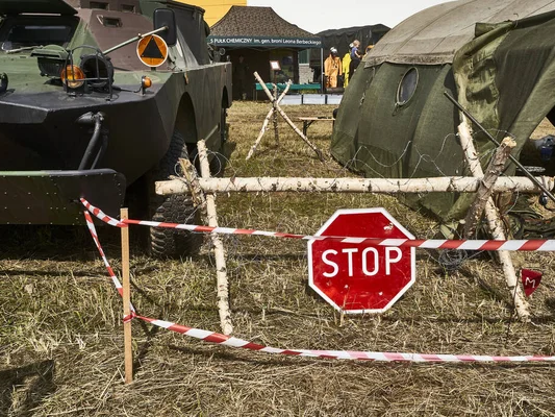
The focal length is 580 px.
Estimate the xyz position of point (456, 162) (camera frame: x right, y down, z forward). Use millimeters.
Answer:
(1749, -452, 5635)

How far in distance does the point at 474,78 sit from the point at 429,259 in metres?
2.09

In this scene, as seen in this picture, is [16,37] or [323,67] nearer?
[16,37]

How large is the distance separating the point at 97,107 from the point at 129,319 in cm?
127

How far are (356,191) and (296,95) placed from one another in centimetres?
1750

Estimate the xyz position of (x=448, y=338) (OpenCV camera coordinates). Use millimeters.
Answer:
(1043, 792, 3528)

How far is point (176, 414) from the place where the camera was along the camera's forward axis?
2.84 m

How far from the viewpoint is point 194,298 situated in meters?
4.10

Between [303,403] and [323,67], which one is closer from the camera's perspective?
[303,403]

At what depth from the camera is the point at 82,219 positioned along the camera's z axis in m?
3.67

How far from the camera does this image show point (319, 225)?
226 inches

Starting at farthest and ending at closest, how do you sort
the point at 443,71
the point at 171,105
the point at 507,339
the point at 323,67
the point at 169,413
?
the point at 323,67 → the point at 443,71 → the point at 171,105 → the point at 507,339 → the point at 169,413

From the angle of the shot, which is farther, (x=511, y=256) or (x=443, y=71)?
(x=443, y=71)

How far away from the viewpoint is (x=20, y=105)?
3295 mm

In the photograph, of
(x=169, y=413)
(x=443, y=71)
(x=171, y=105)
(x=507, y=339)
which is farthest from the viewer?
(x=443, y=71)

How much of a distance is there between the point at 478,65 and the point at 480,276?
2332 mm

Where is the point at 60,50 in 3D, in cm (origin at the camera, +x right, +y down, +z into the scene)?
(-137, -99, 368)

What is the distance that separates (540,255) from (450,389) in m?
2.43

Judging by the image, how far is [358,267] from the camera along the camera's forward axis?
3732 millimetres

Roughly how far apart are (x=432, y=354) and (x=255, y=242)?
2448 mm

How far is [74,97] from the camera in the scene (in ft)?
11.7

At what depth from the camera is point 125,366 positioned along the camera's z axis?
3088 millimetres

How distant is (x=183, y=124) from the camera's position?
5.57 meters
